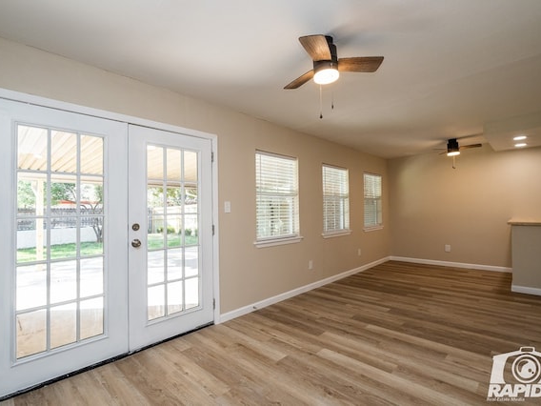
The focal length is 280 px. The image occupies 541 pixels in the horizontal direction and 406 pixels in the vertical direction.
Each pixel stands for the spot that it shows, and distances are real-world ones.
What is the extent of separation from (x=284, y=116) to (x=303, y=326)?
8.52 ft

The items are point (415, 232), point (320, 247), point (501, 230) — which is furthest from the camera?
point (415, 232)

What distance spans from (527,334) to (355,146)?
377cm

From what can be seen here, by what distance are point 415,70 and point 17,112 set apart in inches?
128

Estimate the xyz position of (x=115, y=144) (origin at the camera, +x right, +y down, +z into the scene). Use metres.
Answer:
(-1.38, -0.52, 2.45)

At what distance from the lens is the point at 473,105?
3.49 m

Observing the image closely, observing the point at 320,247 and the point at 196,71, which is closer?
the point at 196,71

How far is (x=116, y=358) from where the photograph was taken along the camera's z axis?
239 centimetres

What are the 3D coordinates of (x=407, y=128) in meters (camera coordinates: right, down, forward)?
(2.11, -1.16, 4.43)

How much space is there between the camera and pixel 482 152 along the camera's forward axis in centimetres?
578

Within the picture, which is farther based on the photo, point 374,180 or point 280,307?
point 374,180

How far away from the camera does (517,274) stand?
4.29 metres

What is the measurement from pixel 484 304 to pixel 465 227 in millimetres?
2732

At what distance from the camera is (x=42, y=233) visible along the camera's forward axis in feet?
6.81

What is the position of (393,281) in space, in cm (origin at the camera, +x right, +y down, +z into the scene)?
(216, 138, 501)

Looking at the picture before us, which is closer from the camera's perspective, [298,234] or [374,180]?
[298,234]

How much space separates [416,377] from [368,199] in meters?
4.65

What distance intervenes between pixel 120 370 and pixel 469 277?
5634 millimetres

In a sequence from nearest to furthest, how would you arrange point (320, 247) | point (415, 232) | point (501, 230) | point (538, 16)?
point (538, 16) → point (320, 247) → point (501, 230) → point (415, 232)

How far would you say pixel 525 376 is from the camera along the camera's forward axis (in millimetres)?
2172

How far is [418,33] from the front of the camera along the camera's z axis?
81.4 inches

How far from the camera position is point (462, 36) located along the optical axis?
6.92 feet

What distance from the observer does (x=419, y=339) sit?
108 inches
